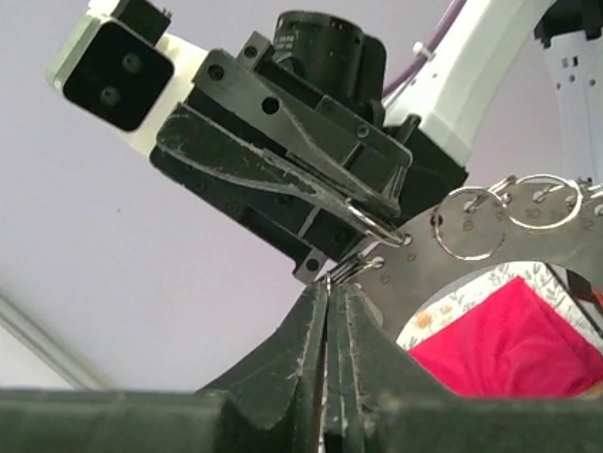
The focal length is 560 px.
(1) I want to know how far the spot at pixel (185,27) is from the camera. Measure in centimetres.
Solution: Approx. 72.3 cm
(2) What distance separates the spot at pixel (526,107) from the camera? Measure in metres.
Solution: Approx. 0.766 m
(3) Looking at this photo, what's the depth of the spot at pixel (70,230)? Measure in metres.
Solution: Approx. 0.847 m
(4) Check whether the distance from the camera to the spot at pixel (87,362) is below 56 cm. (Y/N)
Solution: N
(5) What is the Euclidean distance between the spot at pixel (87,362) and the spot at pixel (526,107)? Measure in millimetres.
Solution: Approx. 801 mm
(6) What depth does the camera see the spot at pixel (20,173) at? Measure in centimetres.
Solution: Approx. 80.9 cm
